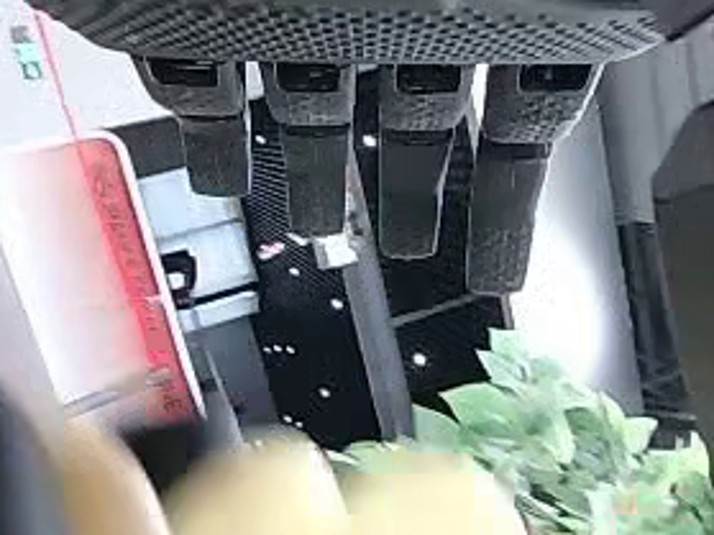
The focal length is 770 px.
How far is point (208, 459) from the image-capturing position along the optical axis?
95 mm

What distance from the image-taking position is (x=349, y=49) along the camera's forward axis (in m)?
0.09

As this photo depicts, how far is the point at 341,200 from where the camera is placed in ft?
0.60

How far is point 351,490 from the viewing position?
9.7 cm

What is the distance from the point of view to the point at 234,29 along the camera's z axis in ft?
0.28

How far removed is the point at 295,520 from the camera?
0.289 feet

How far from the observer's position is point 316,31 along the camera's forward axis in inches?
3.37

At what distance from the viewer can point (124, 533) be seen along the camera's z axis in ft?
0.26

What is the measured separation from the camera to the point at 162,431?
0.10 meters
